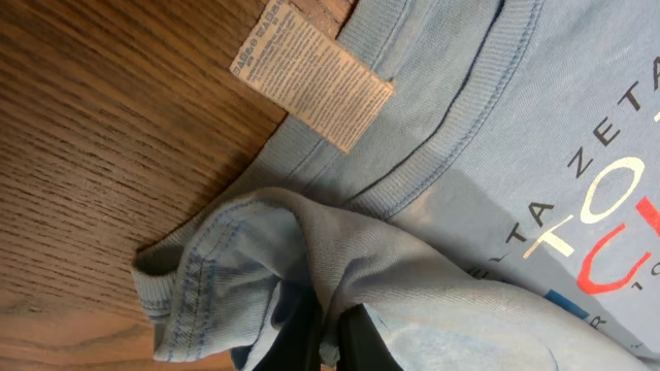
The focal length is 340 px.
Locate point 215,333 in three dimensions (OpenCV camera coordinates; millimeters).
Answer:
(-44, 55, 125)

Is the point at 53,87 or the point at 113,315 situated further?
the point at 113,315

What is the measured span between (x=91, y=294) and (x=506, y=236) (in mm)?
184

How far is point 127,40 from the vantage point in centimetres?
9.2

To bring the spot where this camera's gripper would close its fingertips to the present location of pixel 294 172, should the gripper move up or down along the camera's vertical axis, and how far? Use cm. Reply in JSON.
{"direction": "up", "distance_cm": 3.9}

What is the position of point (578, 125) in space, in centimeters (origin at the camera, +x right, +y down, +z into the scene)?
(10.8, -2.7, 14.6)

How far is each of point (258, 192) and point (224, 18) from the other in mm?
54

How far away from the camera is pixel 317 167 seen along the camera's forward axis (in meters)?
0.12

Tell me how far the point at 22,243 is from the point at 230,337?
0.08 m

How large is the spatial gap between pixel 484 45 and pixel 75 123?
0.14m

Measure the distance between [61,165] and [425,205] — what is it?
13.1 cm

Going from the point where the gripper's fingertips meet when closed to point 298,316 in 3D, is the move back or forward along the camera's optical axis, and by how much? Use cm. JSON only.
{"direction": "back", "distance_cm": 2.1}

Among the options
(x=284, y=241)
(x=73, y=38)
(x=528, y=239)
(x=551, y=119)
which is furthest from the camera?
(x=528, y=239)

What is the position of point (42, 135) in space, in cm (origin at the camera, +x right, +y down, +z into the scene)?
(-8.5, -1.5, 9.7)

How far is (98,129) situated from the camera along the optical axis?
0.10 metres

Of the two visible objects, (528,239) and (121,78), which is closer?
(121,78)

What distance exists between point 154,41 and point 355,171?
7.7cm

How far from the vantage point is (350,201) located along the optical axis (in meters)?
0.13

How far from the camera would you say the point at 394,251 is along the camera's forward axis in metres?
0.13

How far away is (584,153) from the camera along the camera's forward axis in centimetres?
15.4

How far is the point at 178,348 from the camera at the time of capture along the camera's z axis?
0.12 meters

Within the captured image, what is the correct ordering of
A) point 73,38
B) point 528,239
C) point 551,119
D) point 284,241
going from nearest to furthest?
point 73,38 < point 284,241 < point 551,119 < point 528,239

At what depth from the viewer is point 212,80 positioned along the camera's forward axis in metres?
0.10

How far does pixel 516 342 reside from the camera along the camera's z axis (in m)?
0.19

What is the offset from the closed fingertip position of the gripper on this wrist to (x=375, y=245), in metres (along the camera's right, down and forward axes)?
(0.017, -0.013, 0.024)

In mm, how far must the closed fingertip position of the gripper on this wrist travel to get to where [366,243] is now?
28

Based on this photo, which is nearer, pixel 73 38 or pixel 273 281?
pixel 73 38
